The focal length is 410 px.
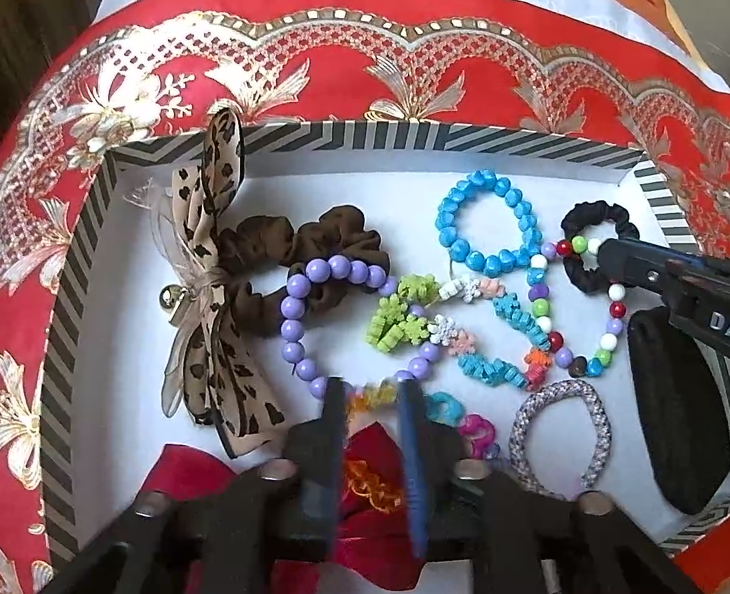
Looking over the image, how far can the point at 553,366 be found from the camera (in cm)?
18.3

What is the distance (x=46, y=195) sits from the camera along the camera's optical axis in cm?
20.0

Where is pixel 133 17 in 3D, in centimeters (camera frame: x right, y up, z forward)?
(-18.7, 22.4, 23.6)

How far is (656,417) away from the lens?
15.8cm

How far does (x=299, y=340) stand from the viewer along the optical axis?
6.37 inches

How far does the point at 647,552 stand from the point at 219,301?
16.0cm

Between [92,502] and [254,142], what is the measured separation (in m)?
0.18

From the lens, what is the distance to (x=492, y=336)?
186mm

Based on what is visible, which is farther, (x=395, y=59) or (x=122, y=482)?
(x=395, y=59)

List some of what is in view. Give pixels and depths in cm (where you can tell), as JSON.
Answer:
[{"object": "orange bead strand", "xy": [375, 396]}, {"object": "flower-bead bracelet", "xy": [508, 313]}, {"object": "woven ring", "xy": [528, 412]}, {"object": "blue bead bracelet", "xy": [445, 219]}, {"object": "leopard bow", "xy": [221, 365], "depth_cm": 14.7}, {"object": "black pouch", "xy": [674, 412], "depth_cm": 15.0}]

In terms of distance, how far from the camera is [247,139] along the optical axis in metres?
0.19

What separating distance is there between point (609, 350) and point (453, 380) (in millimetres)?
89

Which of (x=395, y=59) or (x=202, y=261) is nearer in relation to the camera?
(x=202, y=261)

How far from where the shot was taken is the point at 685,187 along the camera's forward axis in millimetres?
265

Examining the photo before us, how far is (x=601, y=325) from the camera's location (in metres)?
0.19

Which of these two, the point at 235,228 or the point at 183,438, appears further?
the point at 235,228

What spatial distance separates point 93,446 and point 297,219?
14.5cm

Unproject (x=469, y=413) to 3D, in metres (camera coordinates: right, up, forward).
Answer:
(0.045, -0.050, 0.168)
